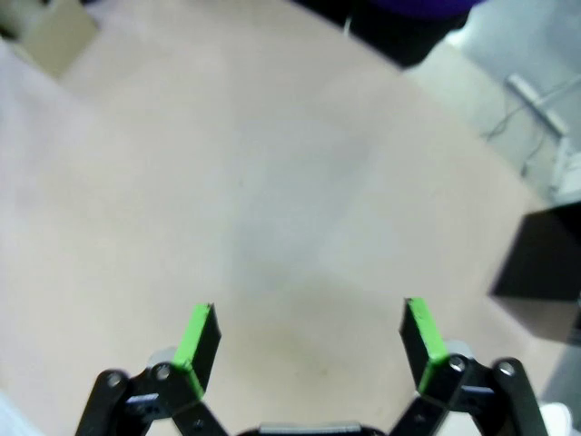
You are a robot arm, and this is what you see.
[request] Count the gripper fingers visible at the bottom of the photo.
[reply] Two fingers
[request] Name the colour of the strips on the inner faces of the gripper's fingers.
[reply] Bright green
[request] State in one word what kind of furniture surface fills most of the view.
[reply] Table
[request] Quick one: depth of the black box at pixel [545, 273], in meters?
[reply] Depth: 0.249 meters.
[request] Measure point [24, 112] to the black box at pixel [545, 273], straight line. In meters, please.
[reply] My estimate is 0.603 meters.
